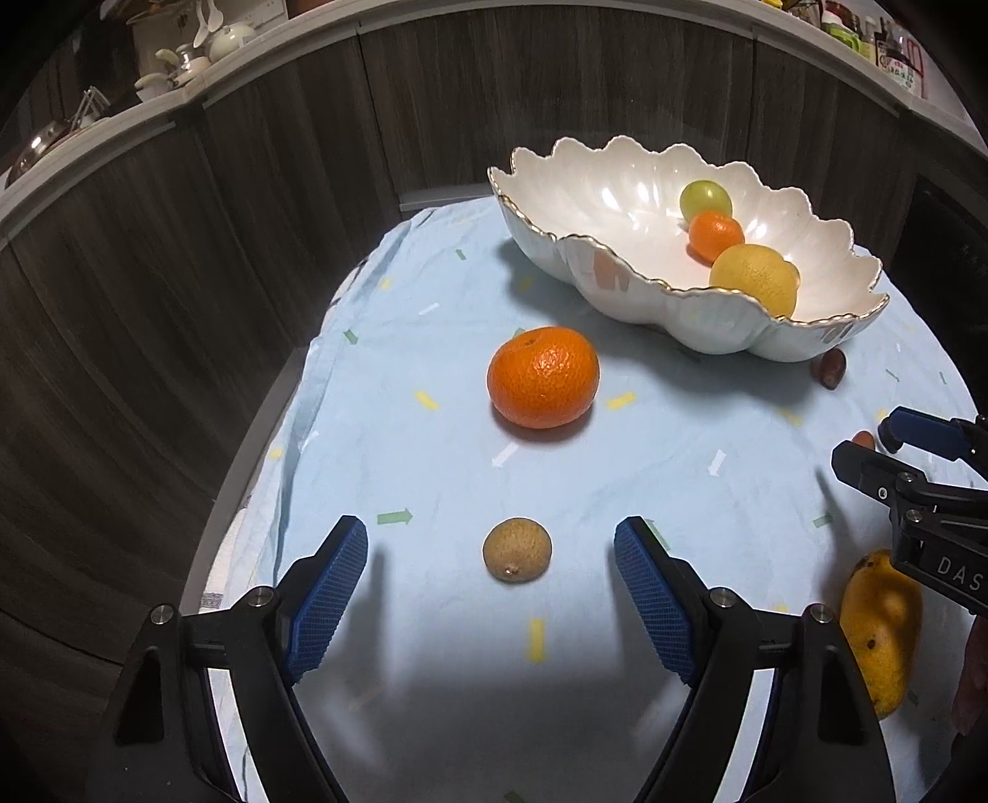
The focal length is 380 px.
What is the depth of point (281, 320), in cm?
80.5
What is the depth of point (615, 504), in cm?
14.1
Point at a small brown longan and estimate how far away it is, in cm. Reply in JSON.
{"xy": [516, 550], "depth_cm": 11.8}
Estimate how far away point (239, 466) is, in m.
0.696
